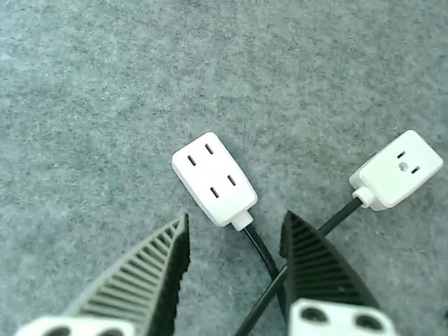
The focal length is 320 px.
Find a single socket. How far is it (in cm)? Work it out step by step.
Position in the image: (398, 170)
Opposite edges: (378, 152), (410, 193)
Apparent size = sqrt((410 - 378)^2 + (193 - 152)^2) = 52 px
Physical size ≈ 2.4 cm
Depth = focal length * physical size / apparent size = 320 * 2.4 / 52 = 14.8 cm
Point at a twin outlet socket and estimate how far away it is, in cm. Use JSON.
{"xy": [213, 178], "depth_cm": 14.6}
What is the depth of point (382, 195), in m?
0.156
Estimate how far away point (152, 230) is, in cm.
15.0
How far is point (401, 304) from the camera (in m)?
0.157
